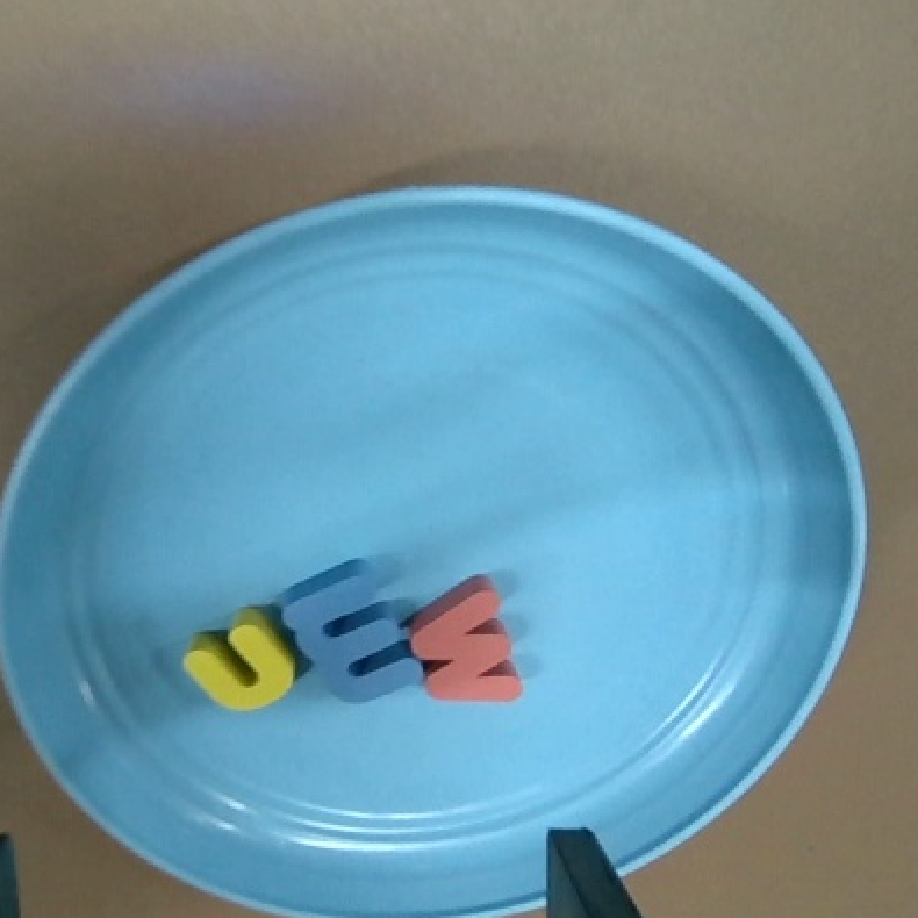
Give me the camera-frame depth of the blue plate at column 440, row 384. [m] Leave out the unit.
0.20
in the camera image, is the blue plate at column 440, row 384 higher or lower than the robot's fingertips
higher
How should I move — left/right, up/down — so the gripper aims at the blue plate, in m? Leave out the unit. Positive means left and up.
[-0.03, 0.08]
